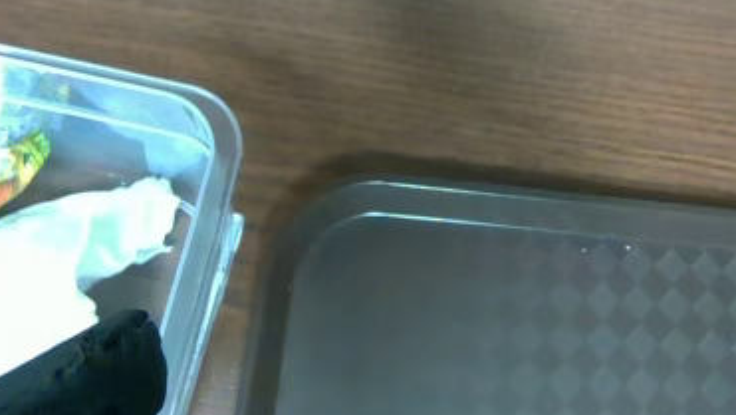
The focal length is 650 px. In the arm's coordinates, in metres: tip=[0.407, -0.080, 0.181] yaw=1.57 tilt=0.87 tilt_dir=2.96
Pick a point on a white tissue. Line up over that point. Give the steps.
White tissue: pixel (4, 304)
Spot straight below the gripper: (355, 366)
Error right in the image ≈ -0.127 m
Error up in the image ≈ 0.017 m
Image right, in the arm's axes = (cos(yaw), sin(yaw)) = (cos(1.57), sin(1.57)) = (0.001, 1.000)
Image up, in the arm's axes = (-sin(yaw), cos(yaw)) = (-1.000, 0.001)
Move = error right · image right + error up · image up = -0.127 · (0.001, 1.000) + 0.017 · (-1.000, 0.001) = (-0.017, -0.127) m
Goal = tip + move = (0.407, -0.080) + (-0.017, -0.127) = (0.390, -0.207) m
Distance to move = √((-0.017)² + (-0.127)²) = 0.128 m
Lined up to begin with (within 0.02 m)? 0.128 ≥ 0.02, so no
